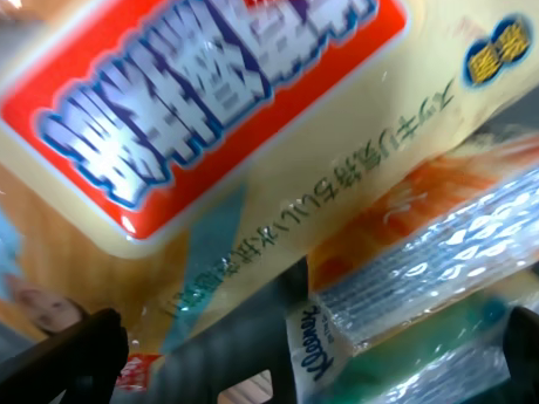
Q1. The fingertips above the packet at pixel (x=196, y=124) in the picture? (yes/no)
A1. No.

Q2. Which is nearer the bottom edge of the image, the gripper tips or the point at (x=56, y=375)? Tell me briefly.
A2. The point at (x=56, y=375) is closer to the bottom edge than the gripper tips.

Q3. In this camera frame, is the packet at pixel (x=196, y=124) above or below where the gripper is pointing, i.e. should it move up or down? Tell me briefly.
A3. Nudge it up.

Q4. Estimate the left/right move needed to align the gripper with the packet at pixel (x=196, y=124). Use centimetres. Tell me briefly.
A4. 3 centimetres left to line up with the packet at pixel (x=196, y=124).

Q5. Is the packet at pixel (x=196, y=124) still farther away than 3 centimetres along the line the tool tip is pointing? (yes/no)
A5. No

